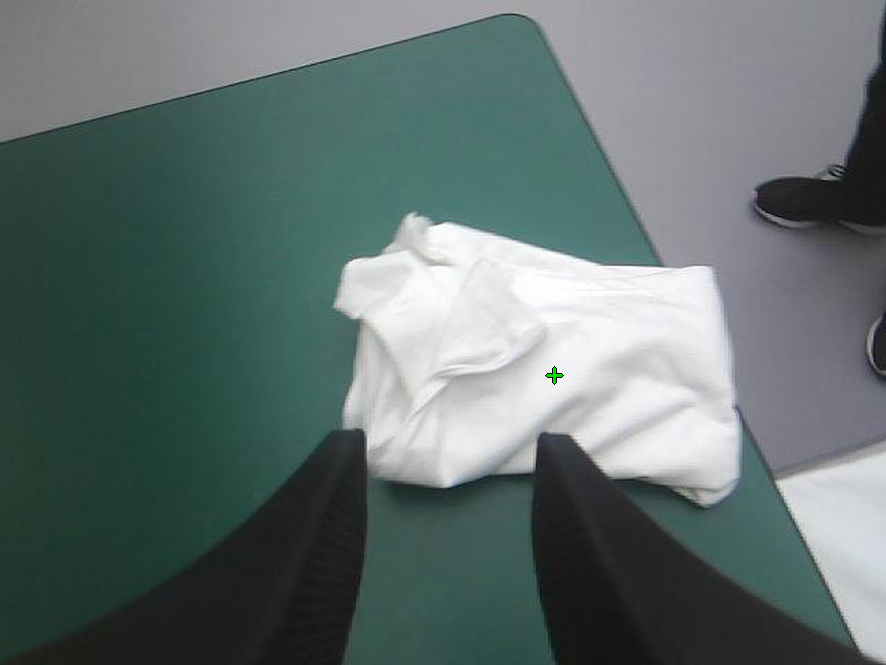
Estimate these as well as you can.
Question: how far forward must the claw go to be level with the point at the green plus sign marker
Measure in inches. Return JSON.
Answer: {"result_in": 12}

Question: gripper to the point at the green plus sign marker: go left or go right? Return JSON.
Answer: {"result": "right"}

